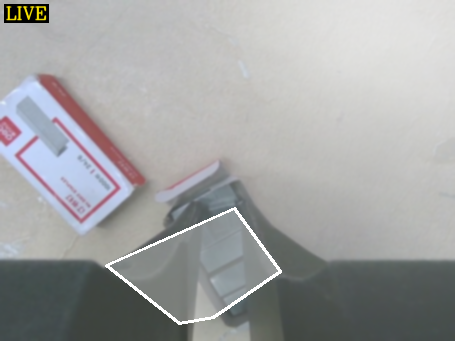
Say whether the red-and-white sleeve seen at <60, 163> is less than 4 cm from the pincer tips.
No
